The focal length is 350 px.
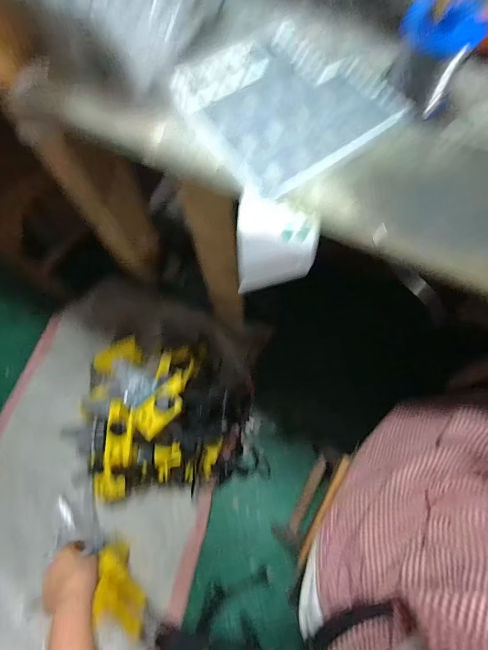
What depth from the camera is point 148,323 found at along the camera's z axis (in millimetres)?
1107

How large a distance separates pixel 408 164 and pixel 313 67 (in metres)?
0.143

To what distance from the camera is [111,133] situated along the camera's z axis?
0.335m

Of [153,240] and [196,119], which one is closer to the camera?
[196,119]

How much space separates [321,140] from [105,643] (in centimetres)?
112.2

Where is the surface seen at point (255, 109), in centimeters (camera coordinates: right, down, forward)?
(1.1, -21.0, 33.8)

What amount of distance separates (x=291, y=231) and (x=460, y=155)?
0.180 meters

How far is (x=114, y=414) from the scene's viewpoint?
2.688 ft

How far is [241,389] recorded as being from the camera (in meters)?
1.018

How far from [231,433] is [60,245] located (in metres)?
0.757

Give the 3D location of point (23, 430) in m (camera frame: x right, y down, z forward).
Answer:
(-0.618, 0.297, 0.975)

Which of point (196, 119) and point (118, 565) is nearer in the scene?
point (196, 119)

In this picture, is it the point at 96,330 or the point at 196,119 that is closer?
the point at 196,119

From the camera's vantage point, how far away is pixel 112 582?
82.5cm

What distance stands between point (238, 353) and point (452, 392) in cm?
55.5

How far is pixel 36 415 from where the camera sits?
0.999m

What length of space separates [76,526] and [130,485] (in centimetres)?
15.2

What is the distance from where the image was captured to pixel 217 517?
92.6 cm

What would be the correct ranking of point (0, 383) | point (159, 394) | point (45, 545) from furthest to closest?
point (0, 383) → point (45, 545) → point (159, 394)

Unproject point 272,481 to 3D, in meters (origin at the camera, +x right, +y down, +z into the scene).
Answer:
(0.078, 0.432, 0.959)

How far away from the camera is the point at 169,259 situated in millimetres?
1055

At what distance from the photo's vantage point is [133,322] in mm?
1095

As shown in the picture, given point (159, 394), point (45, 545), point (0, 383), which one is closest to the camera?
point (159, 394)
